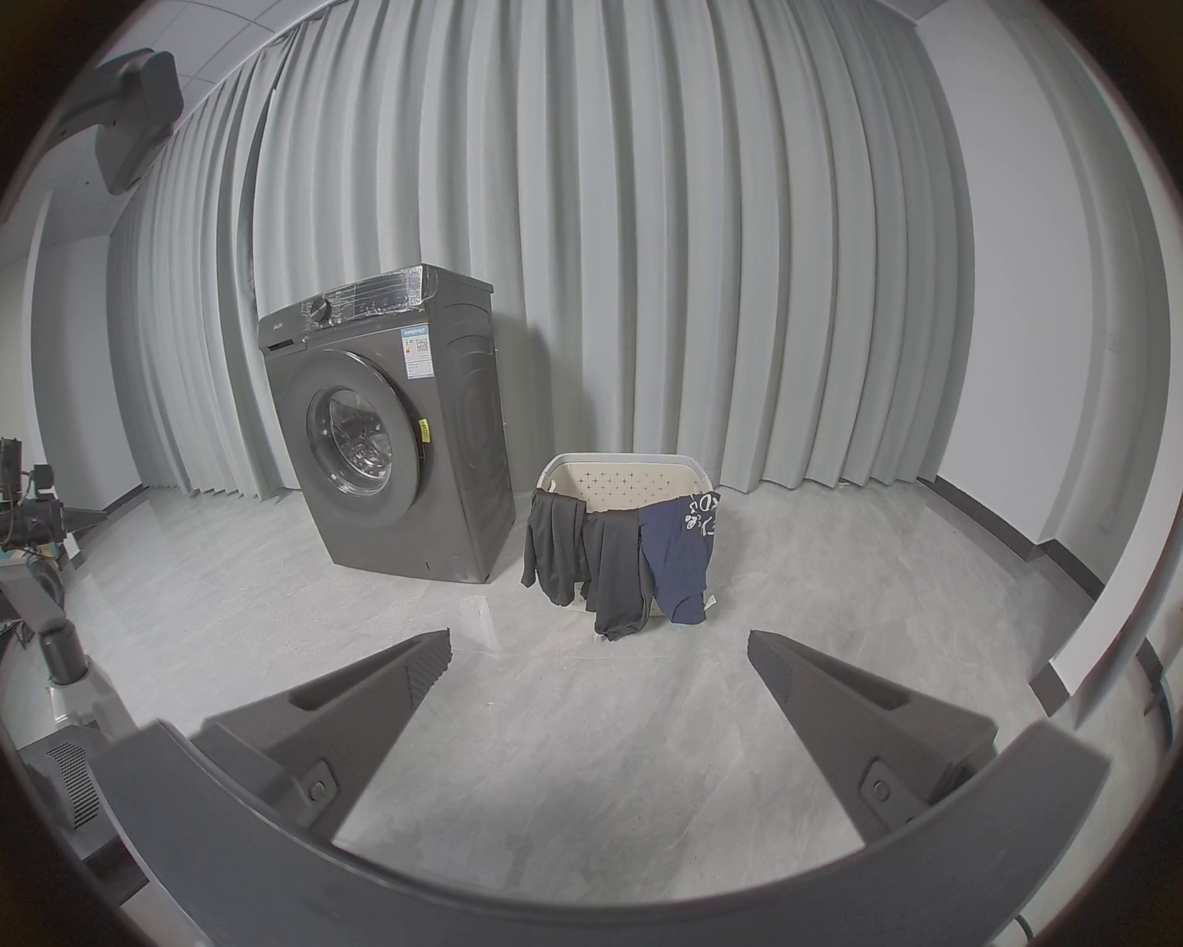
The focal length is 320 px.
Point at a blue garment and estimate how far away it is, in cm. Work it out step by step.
Location: (675, 528)
Edges: (645, 557), (710, 557)
Span in the image = 710 - 645 = 65 px
Real span: about 13.0 cm
Depth = focal length * real span / span in the image = 320 * 13.0 / 65 = 64.0 cm
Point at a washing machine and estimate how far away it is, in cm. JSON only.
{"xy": [384, 366], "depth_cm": 61.9}
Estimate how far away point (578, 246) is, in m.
1.016
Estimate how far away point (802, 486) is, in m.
1.383
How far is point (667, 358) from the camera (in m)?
1.102
